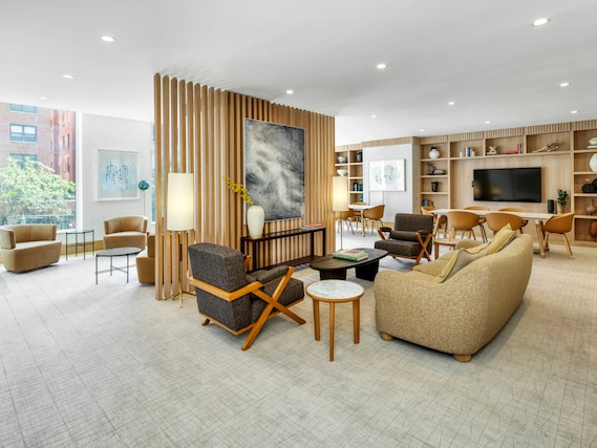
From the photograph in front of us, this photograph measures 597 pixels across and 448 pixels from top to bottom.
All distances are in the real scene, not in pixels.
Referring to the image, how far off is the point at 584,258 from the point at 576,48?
433 centimetres

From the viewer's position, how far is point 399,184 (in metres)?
10.4

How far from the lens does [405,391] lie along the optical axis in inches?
94.5

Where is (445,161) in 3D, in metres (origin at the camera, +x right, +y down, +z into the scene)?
(4.09, -1.75, 10.11)

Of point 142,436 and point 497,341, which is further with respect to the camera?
point 497,341

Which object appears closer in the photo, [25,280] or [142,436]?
[142,436]

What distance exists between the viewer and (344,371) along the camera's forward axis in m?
2.67

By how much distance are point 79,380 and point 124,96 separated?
4282 mm

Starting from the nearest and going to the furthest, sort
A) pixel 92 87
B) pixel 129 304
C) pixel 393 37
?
pixel 393 37 → pixel 129 304 → pixel 92 87

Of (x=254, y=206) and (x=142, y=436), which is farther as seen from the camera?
(x=254, y=206)

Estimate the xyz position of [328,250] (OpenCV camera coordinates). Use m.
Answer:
(0.58, 0.50, 6.97)

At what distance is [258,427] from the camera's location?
2.07 meters

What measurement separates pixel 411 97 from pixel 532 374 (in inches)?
172

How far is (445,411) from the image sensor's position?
2.18 m

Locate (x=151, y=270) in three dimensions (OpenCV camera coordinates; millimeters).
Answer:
(-1996, 630, 5056)

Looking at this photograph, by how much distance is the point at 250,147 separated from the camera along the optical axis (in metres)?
5.48

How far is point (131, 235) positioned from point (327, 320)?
4.86 m

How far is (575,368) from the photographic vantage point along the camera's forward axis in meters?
2.64

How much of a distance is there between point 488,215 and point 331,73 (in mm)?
4545

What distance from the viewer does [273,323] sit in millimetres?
3632

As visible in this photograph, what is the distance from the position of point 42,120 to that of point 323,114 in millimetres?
5366

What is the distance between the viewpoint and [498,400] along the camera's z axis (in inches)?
89.7

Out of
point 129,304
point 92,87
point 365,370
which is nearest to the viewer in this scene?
point 365,370
